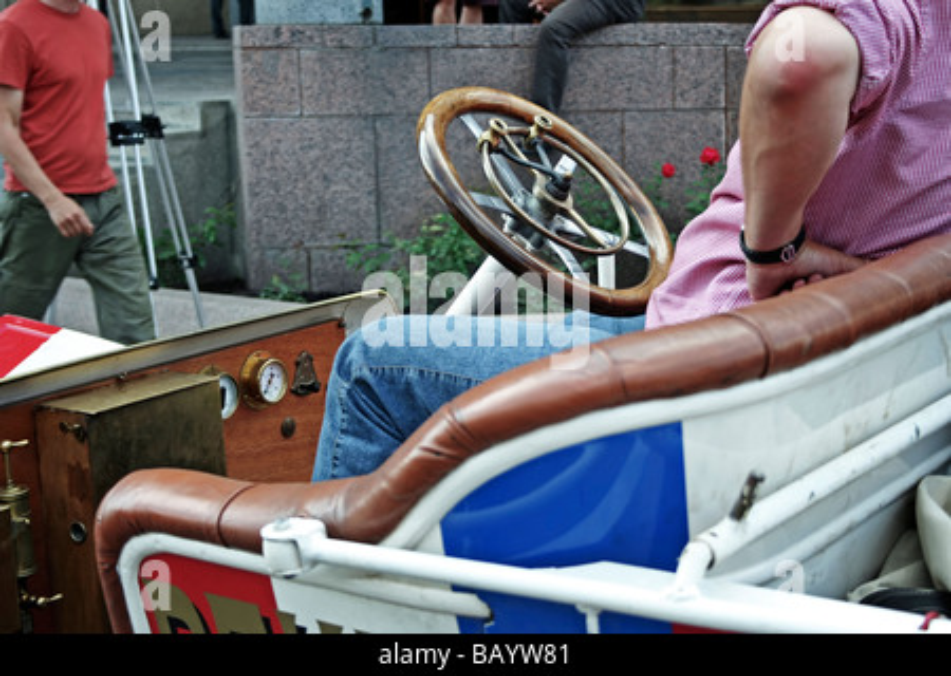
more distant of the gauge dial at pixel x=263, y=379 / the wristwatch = The gauge dial
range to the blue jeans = 2.19 m
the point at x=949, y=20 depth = 1.89 m
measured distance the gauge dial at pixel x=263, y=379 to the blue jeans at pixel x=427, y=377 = 0.35 m
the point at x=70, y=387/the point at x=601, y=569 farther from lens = The point at x=70, y=387
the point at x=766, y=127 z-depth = 1.78 m
